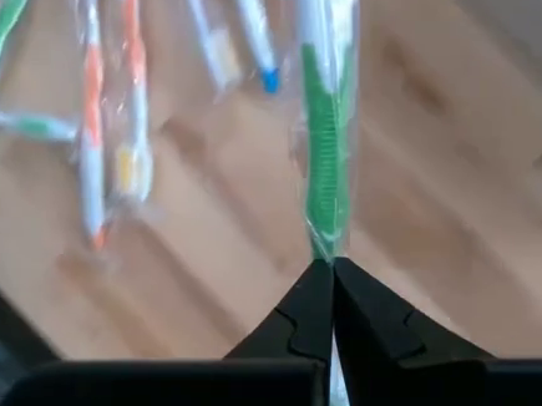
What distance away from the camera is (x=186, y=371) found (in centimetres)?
3.4

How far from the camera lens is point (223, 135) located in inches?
9.30

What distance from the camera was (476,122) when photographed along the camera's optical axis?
0.725 ft

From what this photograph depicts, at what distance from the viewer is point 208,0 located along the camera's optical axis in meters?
0.235

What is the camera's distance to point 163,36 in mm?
238

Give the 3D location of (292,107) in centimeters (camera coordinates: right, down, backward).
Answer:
(1.3, -5.5, -23.2)

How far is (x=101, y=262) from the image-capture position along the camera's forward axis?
0.245 m

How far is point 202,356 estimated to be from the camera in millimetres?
240

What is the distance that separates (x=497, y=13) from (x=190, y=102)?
0.599 feet

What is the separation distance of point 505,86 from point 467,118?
2.8cm

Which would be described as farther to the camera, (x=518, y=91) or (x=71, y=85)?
(x=71, y=85)

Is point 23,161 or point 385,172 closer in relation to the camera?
point 385,172

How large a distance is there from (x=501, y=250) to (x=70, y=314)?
0.256 metres

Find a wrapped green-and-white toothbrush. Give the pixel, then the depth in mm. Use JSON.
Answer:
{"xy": [323, 128], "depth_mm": 109}

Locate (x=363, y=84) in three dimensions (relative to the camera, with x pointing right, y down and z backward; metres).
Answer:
(0.053, -0.068, -0.227)

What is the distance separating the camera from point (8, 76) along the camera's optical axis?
0.248 meters

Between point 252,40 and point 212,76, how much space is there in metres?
0.031
